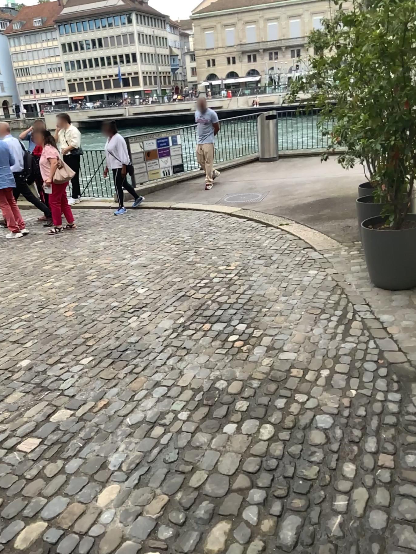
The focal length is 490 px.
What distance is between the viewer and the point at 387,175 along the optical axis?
3.90m

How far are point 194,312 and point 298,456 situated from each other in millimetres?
1854

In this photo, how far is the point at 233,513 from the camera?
198 centimetres

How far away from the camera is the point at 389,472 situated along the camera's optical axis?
214cm

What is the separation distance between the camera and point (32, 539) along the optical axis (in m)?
1.93

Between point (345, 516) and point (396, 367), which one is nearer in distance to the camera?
point (345, 516)

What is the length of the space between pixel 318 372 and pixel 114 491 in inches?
55.3

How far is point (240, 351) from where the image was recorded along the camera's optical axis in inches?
129

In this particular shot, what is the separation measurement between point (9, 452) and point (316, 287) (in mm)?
2791

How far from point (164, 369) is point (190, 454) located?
0.84 meters

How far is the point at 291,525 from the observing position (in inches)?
75.3

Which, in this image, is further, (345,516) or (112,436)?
(112,436)

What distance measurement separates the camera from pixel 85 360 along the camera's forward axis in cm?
331

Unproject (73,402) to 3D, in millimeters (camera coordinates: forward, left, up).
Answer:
(2836, 785, -731)

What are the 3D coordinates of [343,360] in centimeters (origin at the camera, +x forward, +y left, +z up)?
(307, -85, -53)

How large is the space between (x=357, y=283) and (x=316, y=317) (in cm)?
80

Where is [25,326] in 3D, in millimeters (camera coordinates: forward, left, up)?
(3975, 1497, -407)

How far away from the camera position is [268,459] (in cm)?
227

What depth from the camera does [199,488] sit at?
2.12 meters

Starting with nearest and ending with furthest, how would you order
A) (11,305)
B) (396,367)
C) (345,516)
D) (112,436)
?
(345,516) → (112,436) → (396,367) → (11,305)

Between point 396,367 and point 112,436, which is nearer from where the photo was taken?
point 112,436

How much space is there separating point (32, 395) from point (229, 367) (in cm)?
122

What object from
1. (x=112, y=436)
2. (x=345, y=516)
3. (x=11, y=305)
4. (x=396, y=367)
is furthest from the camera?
(x=11, y=305)
